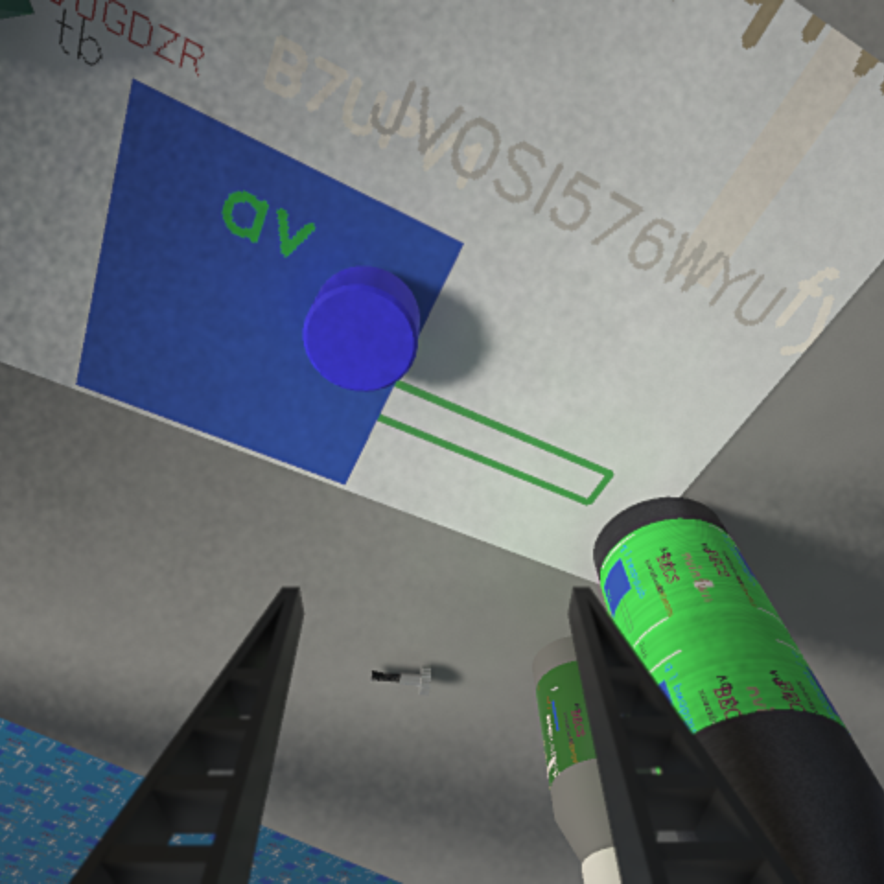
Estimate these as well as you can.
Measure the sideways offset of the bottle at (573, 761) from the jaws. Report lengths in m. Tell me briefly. 0.057 metres right to line up with the bottle at (573, 761).
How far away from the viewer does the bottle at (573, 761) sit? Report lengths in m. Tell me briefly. Depth: 0.260 metres.
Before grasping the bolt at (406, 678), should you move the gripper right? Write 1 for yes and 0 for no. 0
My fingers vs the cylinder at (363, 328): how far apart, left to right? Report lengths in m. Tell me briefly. 0.024 metres left to line up with the cylinder at (363, 328).
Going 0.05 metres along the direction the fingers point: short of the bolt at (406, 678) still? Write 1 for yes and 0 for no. 1
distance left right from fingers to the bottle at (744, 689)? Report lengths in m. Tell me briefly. Approximately 0.092 metres right.
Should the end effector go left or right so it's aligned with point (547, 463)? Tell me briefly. Right, judging by the image.
